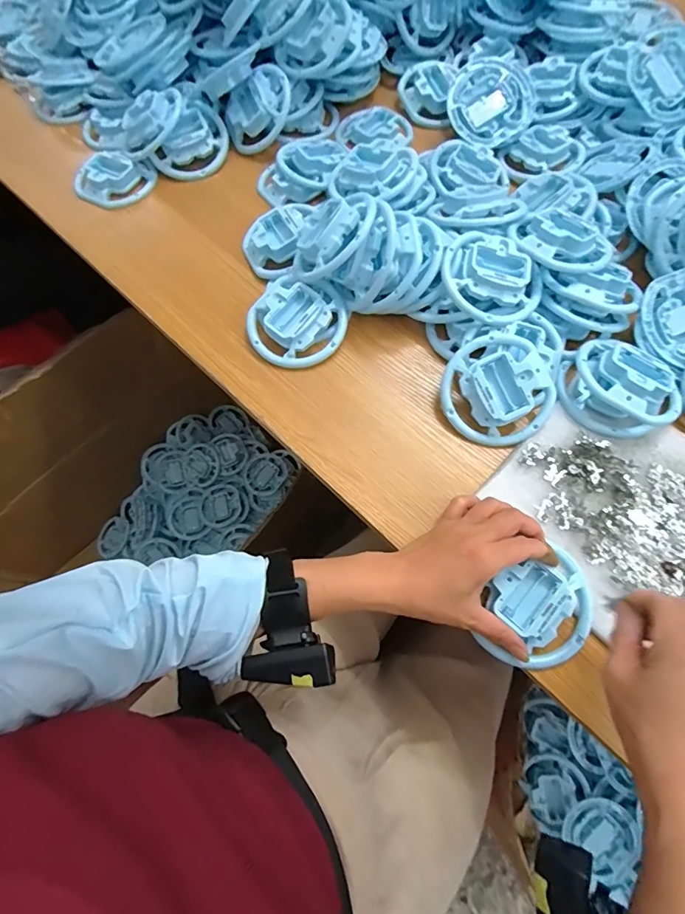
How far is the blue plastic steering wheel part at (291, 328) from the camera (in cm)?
45.6
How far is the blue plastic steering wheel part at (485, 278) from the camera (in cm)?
43.4
